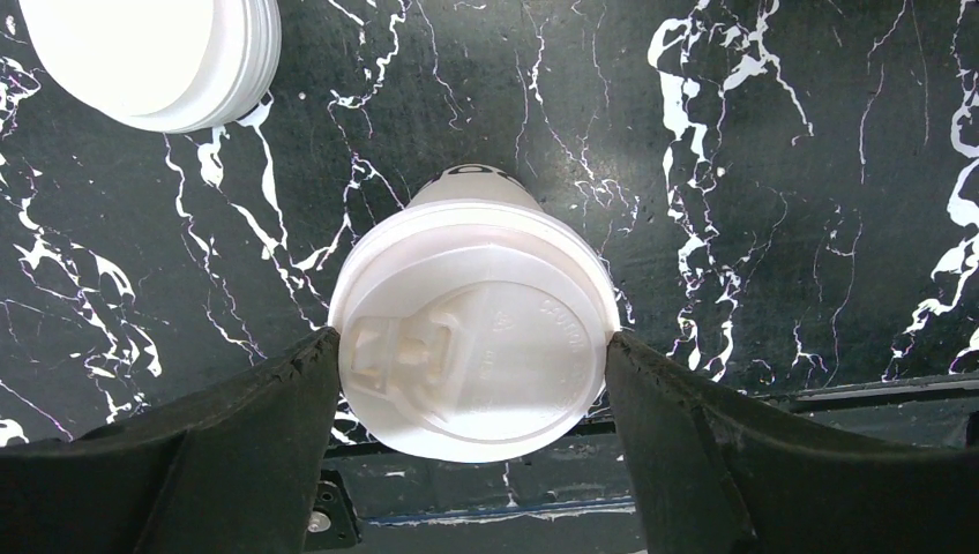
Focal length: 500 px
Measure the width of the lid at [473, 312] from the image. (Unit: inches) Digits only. 3.0
